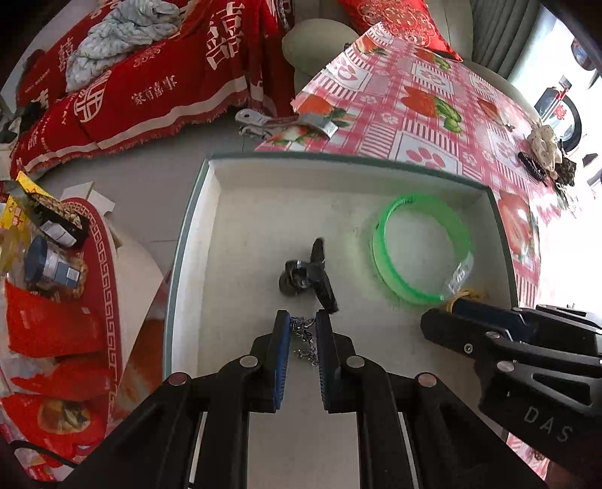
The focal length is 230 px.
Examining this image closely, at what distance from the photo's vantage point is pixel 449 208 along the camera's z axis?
0.144 meters

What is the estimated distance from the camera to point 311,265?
4.81 inches

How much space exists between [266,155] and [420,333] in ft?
0.476

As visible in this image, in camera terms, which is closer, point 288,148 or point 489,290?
point 489,290

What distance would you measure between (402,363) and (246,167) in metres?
0.155

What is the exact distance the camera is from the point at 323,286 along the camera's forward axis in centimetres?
12.2

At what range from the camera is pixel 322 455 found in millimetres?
102

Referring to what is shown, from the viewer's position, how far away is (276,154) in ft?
0.429

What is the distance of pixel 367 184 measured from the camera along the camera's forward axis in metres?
0.147

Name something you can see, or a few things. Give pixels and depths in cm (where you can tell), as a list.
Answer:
- green bangle (421, 248)
- white box (263, 211): 15.0 cm
- red-covered sofa (151, 75)
- pale scrunchie (546, 147)
- silver chain (305, 339)

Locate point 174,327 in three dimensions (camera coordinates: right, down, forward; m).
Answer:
(-0.064, 0.035, 0.098)

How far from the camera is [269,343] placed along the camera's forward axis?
92 mm

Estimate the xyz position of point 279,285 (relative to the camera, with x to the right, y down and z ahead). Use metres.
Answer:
(-0.014, 0.016, 0.134)

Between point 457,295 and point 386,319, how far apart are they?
5.2cm

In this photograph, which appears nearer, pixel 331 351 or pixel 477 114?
pixel 331 351

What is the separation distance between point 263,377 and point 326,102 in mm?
244

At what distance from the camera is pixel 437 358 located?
121mm

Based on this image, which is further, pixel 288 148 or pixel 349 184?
pixel 288 148
